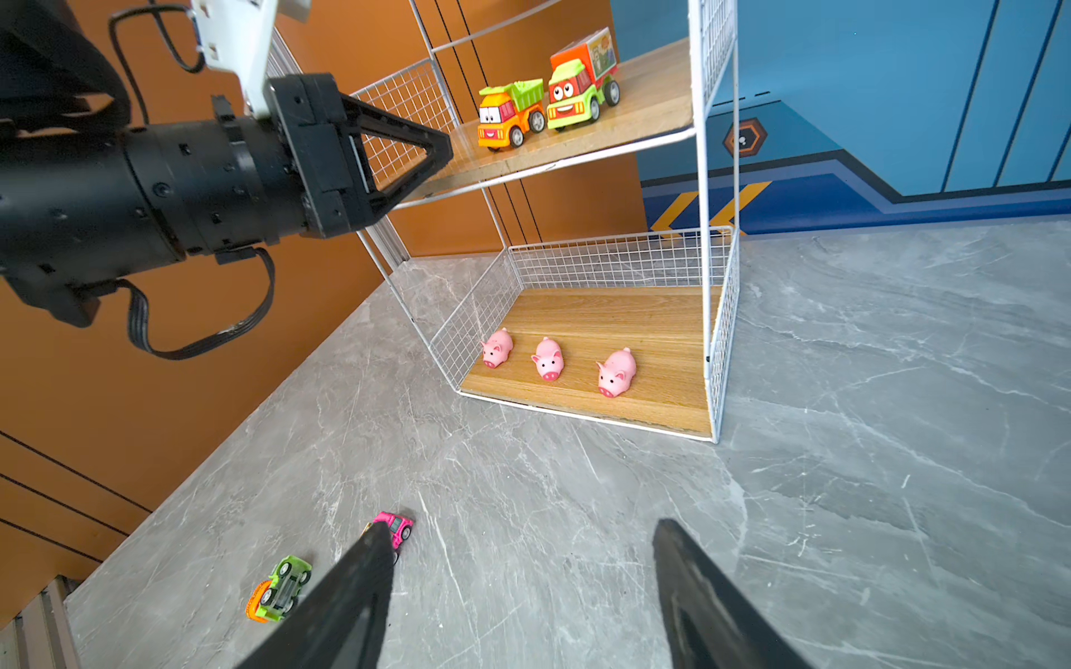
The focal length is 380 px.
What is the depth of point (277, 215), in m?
0.19
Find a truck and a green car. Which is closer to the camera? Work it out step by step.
Truck: at (585, 87), depth ≈ 21.3 cm
Green car: at (273, 600), depth ≈ 34.5 cm
Comparison: 21.3 < 34.5
Closer to the camera: truck
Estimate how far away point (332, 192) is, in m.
0.18
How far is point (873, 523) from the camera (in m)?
0.25
